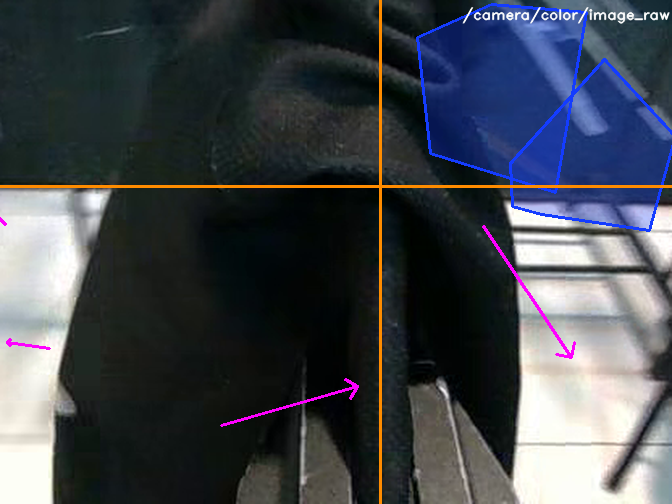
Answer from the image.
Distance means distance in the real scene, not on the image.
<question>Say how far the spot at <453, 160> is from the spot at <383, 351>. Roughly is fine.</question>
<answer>3 cm</answer>
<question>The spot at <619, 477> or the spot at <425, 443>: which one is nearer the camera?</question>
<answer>the spot at <425, 443></answer>
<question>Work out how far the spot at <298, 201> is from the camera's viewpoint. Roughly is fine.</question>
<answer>8 cm</answer>
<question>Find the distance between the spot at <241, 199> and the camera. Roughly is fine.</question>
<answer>8 cm</answer>
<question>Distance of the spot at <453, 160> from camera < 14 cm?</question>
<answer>yes</answer>
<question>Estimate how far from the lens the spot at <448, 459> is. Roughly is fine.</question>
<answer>7 cm</answer>
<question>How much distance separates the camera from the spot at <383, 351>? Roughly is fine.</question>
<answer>7 cm</answer>
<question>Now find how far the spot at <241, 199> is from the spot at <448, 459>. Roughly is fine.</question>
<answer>4 cm</answer>
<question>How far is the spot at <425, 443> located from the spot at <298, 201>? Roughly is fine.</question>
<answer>3 cm</answer>
